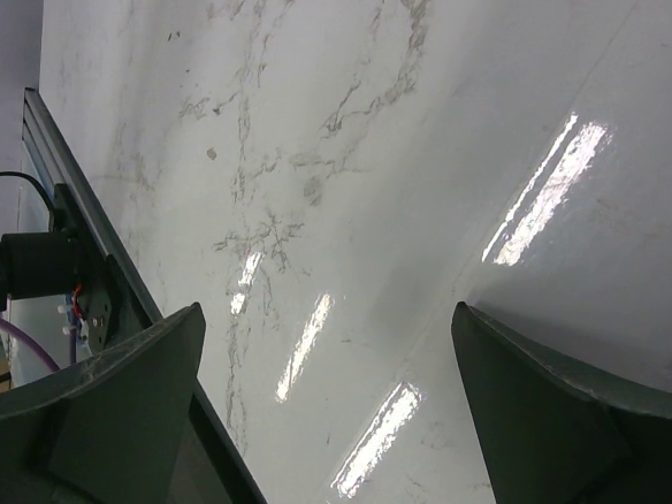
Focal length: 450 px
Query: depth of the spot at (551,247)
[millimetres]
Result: The spot at (551,247) sits about 131mm away.
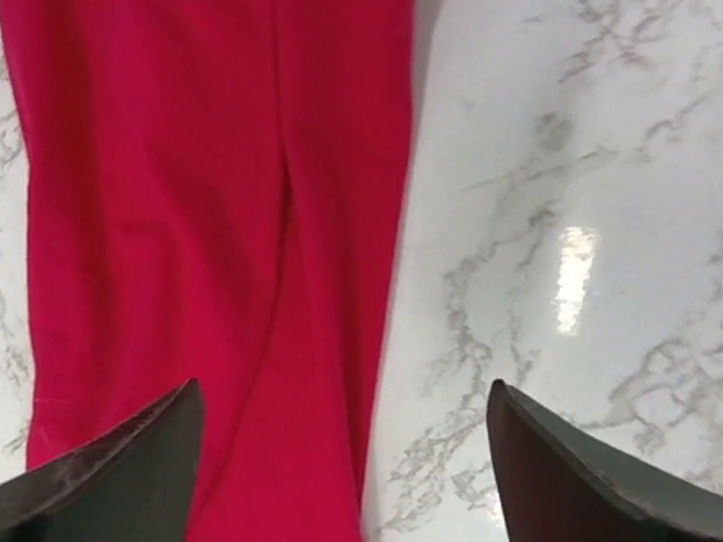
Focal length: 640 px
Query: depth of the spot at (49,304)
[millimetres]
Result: The spot at (49,304) sits about 265mm away.
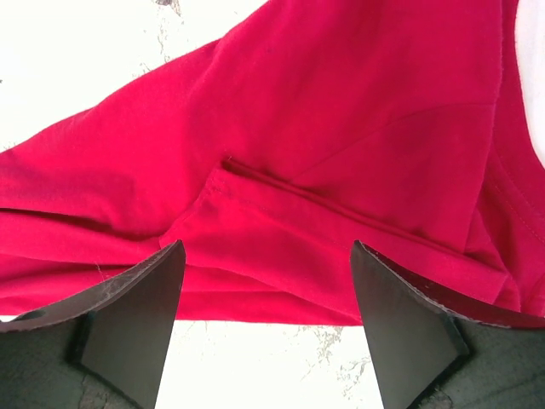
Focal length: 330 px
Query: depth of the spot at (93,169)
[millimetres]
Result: The spot at (93,169) sits about 238mm away.
